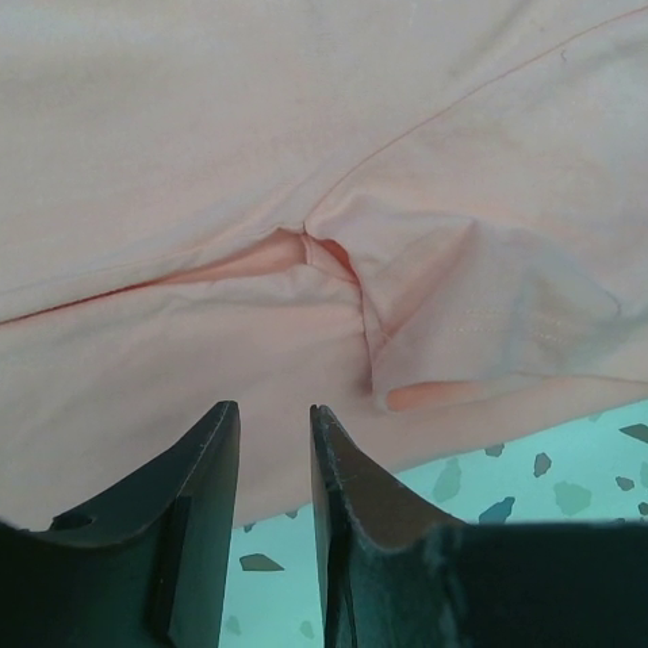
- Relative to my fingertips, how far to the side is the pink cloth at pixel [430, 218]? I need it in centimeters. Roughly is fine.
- right: 6 cm
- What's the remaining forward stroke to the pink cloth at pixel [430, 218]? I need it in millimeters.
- 88 mm
